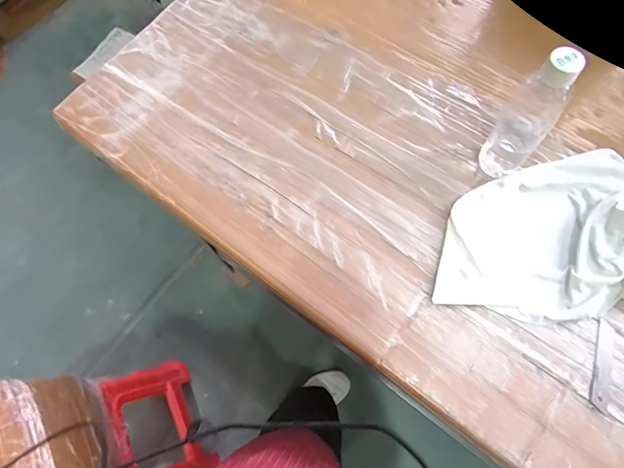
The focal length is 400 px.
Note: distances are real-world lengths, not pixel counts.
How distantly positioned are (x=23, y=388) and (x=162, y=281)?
2.489ft

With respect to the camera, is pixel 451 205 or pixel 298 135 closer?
pixel 451 205

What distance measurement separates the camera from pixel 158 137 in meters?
0.608

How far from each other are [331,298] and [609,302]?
0.337 metres

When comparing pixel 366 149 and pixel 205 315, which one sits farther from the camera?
pixel 205 315

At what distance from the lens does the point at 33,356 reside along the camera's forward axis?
1.381 m

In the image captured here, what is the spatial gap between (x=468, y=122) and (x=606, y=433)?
42.4cm

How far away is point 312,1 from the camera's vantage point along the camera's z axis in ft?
2.292

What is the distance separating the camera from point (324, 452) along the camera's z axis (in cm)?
63.0

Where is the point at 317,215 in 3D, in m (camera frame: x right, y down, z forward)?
(0.007, -0.026, 0.553)

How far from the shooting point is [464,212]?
0.535 meters

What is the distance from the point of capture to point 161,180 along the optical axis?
588mm

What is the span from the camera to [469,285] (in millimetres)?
506

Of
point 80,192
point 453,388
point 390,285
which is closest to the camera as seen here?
point 453,388

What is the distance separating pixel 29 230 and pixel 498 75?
66.57 inches

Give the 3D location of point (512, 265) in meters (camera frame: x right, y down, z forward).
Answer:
(0.258, 0.040, 0.517)

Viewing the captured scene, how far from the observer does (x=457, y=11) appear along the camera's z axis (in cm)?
67.2

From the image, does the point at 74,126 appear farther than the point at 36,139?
No

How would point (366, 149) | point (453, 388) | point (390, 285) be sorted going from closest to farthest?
point (453, 388)
point (390, 285)
point (366, 149)

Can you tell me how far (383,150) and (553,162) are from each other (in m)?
0.233

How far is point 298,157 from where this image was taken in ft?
1.926

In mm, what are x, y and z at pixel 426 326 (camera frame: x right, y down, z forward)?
(141, 114, 494)

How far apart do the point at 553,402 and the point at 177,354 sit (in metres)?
1.173
